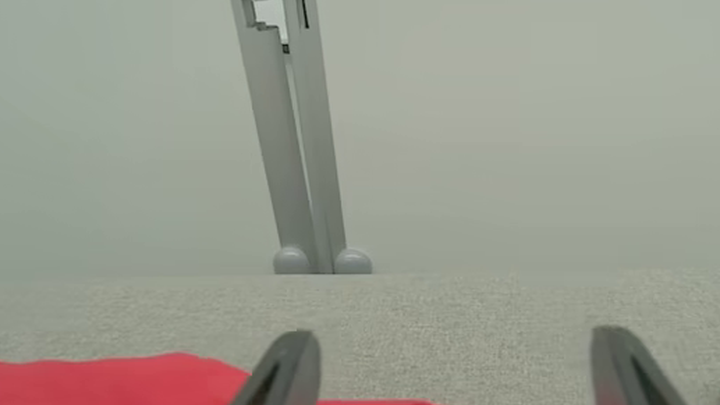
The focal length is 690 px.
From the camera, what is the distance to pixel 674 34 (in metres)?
0.60

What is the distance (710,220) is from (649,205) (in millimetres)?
64

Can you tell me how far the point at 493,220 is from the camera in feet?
2.30

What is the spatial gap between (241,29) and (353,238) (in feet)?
0.76

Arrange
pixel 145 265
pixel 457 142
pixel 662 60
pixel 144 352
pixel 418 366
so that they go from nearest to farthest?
1. pixel 418 366
2. pixel 144 352
3. pixel 662 60
4. pixel 457 142
5. pixel 145 265

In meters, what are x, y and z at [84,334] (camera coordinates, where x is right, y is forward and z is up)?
(-0.150, 0.386, -0.073)

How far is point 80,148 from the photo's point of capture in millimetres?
761

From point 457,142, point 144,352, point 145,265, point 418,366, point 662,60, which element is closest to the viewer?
point 418,366

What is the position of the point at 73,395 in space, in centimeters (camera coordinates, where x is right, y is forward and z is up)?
(-8.6, 21.1, -5.9)

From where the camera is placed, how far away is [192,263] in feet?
2.61

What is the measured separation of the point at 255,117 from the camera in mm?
716

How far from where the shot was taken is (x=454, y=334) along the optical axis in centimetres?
35.3

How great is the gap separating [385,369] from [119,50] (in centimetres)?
50.8

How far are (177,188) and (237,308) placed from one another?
15.18 inches

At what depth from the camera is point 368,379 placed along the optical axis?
1.044 feet

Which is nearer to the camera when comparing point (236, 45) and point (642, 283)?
point (642, 283)

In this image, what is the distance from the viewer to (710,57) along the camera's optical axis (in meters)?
0.60

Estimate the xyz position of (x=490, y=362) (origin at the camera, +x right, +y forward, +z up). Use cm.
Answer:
(6.4, 32.3, -7.7)

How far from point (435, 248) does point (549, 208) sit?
0.13m

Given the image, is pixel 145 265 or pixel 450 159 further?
pixel 145 265

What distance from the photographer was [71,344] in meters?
0.38

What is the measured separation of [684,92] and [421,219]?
278mm

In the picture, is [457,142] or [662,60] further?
[457,142]
